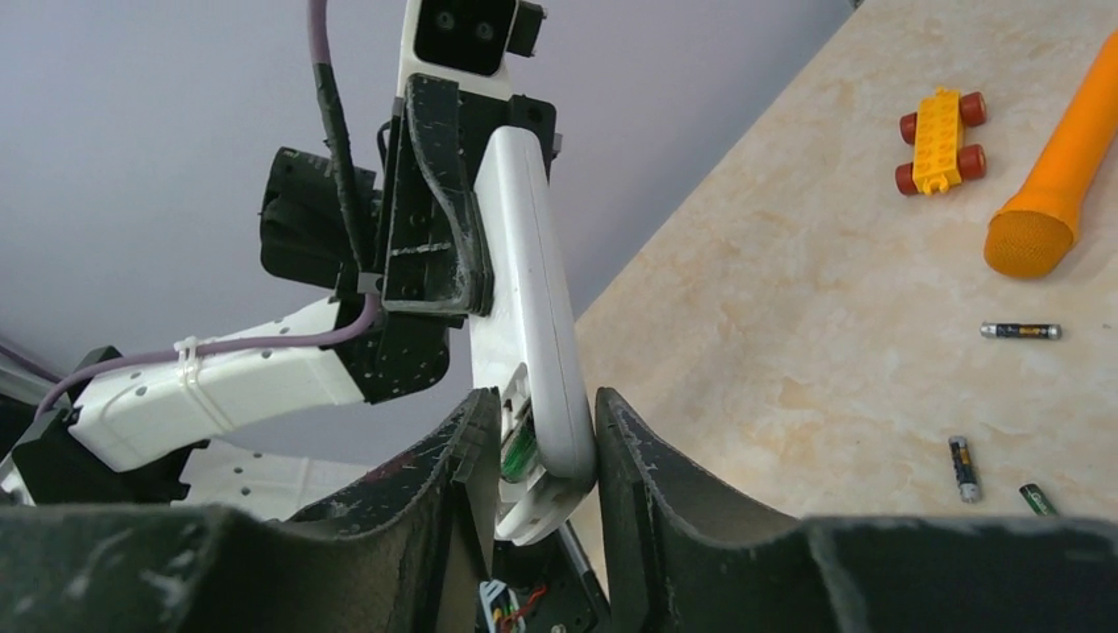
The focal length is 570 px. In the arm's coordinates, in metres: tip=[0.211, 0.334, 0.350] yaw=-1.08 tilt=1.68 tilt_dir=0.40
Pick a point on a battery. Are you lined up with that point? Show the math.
Battery: at (996, 330)
Going straight down, the gripper lands at: (544, 398)
Gap right in the picture ≈ 0.136 m
Gap up in the picture ≈ 0.190 m
Picture right, in the arm's axes = (cos(yaw), sin(yaw)) = (cos(-1.08), sin(-1.08)) = (0.471, -0.882)
Picture up, in the arm's axes = (-sin(yaw), cos(yaw)) = (0.882, 0.471)
Move = gap right * picture right + gap up * picture up = 0.136 * (0.471, -0.882) + 0.190 * (0.882, 0.471) = (0.232, -0.030) m
New position = tip + move = (0.211, 0.334) + (0.232, -0.030) = (0.443, 0.304) m
Length of the move = sqrt(0.232^2 + (-0.030)^2) = 0.234 m
Lined up (within 0.02 m)? 0.234 >= 0.02, so no
